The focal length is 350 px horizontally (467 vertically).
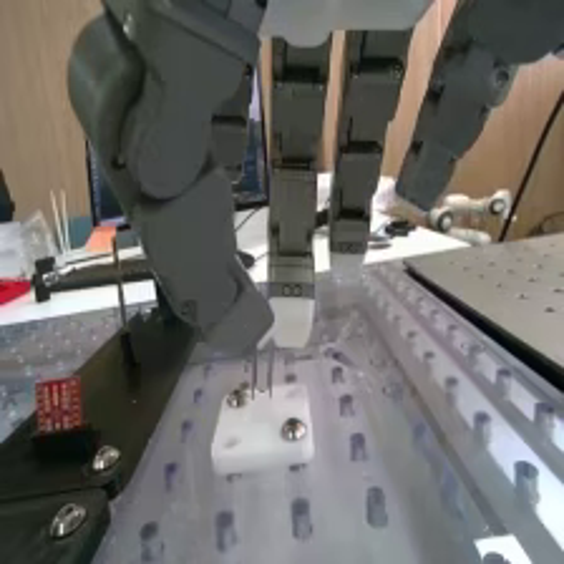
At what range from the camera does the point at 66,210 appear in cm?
256.2

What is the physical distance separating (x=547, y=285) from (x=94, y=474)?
0.290 metres

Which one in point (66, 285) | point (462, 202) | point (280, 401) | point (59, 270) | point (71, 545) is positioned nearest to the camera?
point (71, 545)

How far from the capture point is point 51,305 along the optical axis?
0.710 meters

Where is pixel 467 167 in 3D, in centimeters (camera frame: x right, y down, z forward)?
(133.6, -63.0, 252.4)

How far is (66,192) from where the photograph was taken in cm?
254.8

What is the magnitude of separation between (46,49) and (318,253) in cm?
270.2

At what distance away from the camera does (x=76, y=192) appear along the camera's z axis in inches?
100.21

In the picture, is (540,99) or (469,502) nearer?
(469,502)

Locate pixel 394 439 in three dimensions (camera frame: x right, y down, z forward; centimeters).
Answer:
(4.2, 4.6, 13.2)

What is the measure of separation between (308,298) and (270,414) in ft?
0.130

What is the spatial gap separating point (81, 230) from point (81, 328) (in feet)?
8.269

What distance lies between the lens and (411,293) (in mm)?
265

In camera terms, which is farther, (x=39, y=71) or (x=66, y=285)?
(x=39, y=71)

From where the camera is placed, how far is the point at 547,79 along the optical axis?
2508mm

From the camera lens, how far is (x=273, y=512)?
11.1cm

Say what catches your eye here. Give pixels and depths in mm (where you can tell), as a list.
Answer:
- thin metal paper clip [270,373]
- black fixture [119,391]: 181 mm
- small white block [263,431]: 135 mm

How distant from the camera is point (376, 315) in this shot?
0.239 m
